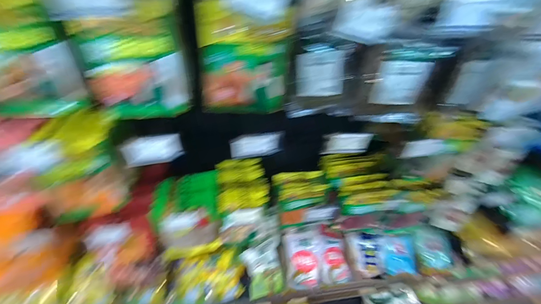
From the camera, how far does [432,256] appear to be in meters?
1.028

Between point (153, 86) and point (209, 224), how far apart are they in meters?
0.438

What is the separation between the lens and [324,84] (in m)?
0.485

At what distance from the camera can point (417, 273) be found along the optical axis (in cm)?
102.6

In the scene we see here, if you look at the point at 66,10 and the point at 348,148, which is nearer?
the point at 66,10

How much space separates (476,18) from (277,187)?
594 millimetres

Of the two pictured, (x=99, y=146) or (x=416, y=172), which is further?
(x=416, y=172)

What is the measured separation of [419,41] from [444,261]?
1050 millimetres

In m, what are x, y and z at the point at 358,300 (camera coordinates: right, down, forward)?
(0.479, 0.806, 1.245)

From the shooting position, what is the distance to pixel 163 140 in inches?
15.46

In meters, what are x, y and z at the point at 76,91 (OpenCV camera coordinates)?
(-0.342, -0.106, 0.404)

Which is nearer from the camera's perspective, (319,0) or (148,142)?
(319,0)

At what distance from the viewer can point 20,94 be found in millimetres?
378

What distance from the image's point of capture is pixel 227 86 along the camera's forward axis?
451 millimetres

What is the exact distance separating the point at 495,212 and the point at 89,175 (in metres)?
1.394

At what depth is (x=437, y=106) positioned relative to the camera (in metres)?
0.568

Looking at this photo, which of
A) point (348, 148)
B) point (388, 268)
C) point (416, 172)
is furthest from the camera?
point (388, 268)

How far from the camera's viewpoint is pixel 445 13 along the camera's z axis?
0.371 meters

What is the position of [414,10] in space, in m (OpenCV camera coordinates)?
(0.245, -0.240, 0.389)

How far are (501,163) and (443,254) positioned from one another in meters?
0.522

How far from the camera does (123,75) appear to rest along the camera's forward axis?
0.381m

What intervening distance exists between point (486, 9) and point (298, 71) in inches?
12.51

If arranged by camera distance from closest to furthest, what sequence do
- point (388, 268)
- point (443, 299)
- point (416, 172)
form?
point (416, 172), point (388, 268), point (443, 299)
